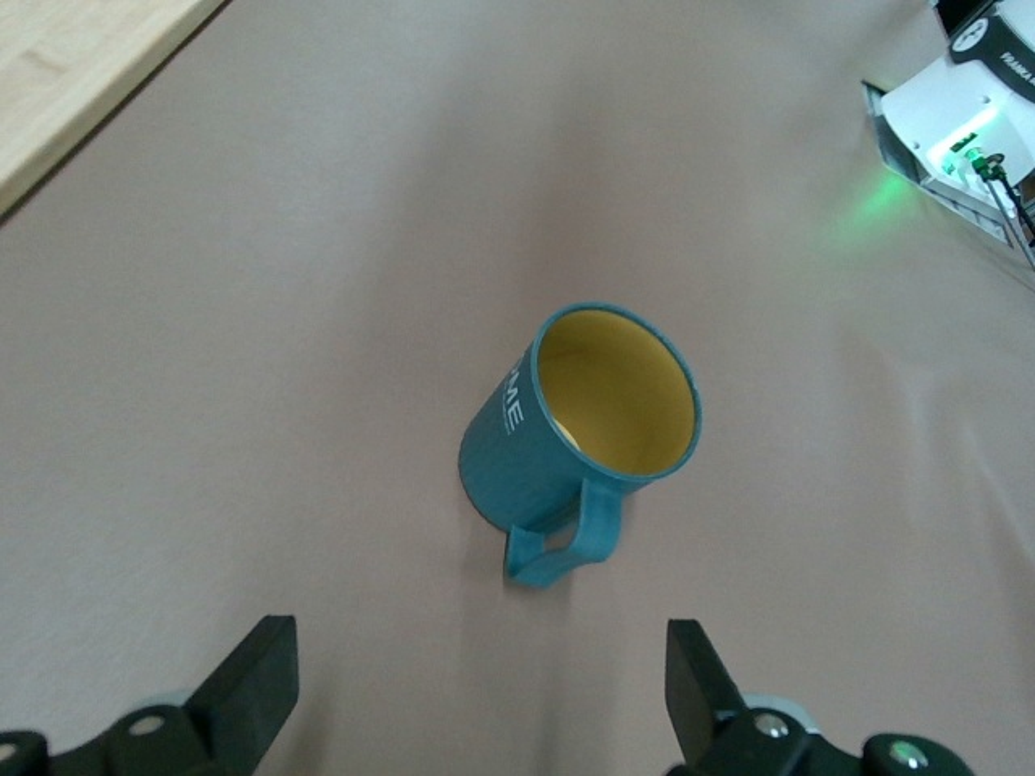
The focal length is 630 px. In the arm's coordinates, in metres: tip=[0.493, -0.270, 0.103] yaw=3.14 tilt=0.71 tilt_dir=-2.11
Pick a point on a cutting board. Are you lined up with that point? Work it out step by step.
Cutting board: pixel (73, 55)
Going straight down, the gripper lands at: (387, 673)
Error right in the image ≈ -0.186 m
Error up in the image ≈ 0.279 m
Image right, in the arm's axes = (cos(yaw), sin(yaw)) = (cos(3.14), sin(3.14)) = (-1.000, 0.002)
Image up, in the arm's axes = (-sin(yaw), cos(yaw)) = (-0.002, -1.000)
Move = error right × image right + error up × image up = -0.186 × (-1.000, 0.002) + 0.279 × (-0.002, -1.000) = (0.185, -0.279) m
New position = tip + move = (0.493, -0.270) + (0.185, -0.279) = (0.678, -0.549) m
Distance to move = √(0.185² + (-0.279)²) = 0.335 m
Lined up (within 0.02 m)? 0.335 ≥ 0.02, so no
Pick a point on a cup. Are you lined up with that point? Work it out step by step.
Cup: pixel (591, 419)
Going straight down, the gripper lands at: (387, 673)
Error right in the image ≈ 0.083 m
Error up in the image ≈ 0.114 m
Image right, in the arm's axes = (cos(yaw), sin(yaw)) = (cos(3.14), sin(3.14)) = (-1.000, 0.002)
Image up, in the arm's axes = (-sin(yaw), cos(yaw)) = (-0.002, -1.000)
Move = error right × image right + error up × image up = 0.083 × (-1.000, 0.002) + 0.114 × (-0.002, -1.000) = (-0.083, -0.114) m
New position = tip + move = (0.493, -0.270) + (-0.083, -0.114) = (0.410, -0.384) m
Distance to move = √((-0.083)² + (-0.114)²) = 0.141 m
Lined up (within 0.02 m)? 0.141 ≥ 0.02, so no
